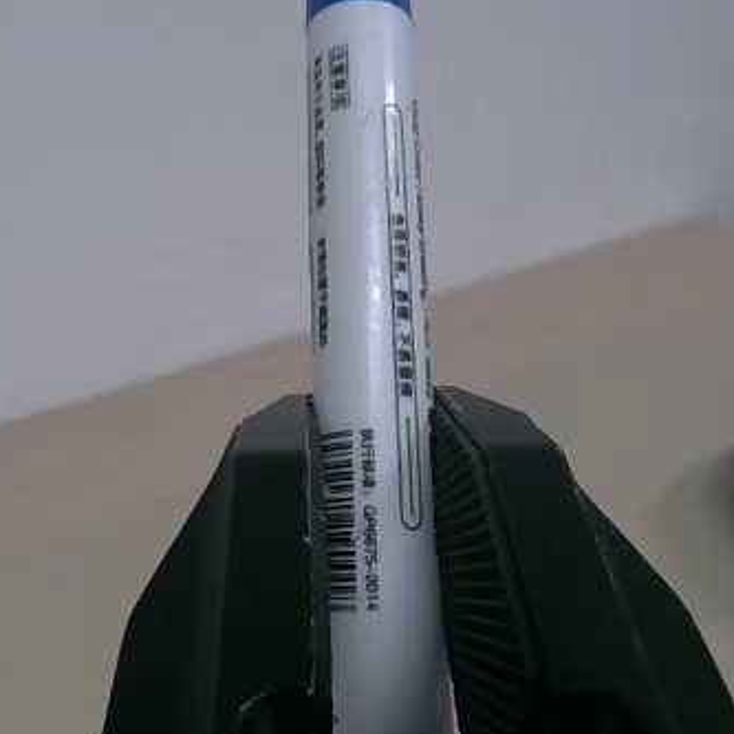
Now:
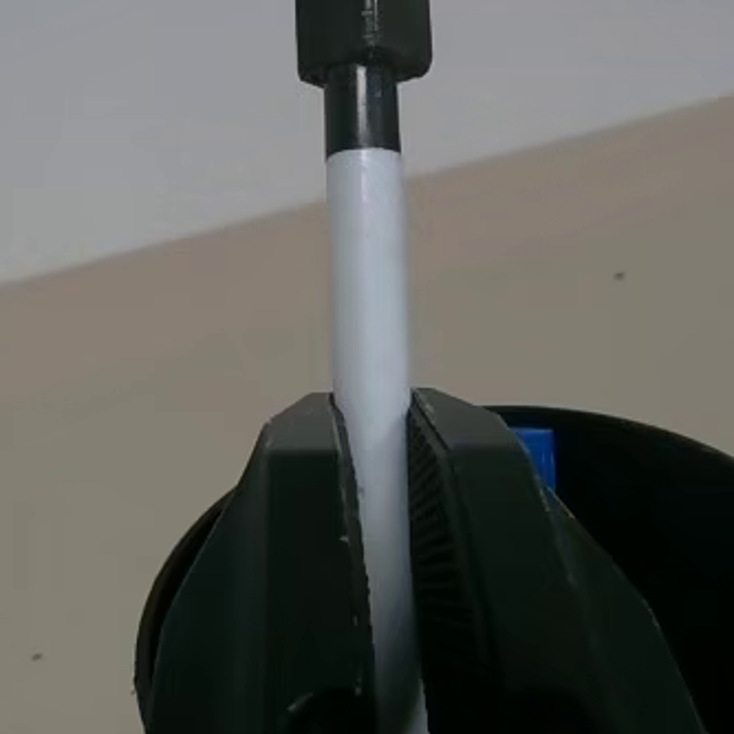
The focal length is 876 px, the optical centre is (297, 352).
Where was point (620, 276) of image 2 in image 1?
hidden
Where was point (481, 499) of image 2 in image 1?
on the gripper
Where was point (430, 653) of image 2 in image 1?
on the gripper
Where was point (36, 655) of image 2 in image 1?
out of view
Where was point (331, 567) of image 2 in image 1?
on the gripper
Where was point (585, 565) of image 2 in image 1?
on the gripper
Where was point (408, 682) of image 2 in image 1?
on the gripper
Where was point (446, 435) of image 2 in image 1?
on the gripper
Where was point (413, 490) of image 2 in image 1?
on the gripper
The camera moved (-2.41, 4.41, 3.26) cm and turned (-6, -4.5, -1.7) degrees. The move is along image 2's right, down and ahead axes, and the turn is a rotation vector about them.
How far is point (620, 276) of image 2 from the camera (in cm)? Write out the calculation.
Same point in image 1: hidden, so can't triangulate
Estimated depth: about 42.9 cm
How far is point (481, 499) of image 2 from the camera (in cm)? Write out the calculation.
Same point in image 1: it moves with the camera, so can't triangulate
Estimated depth: about 6.9 cm
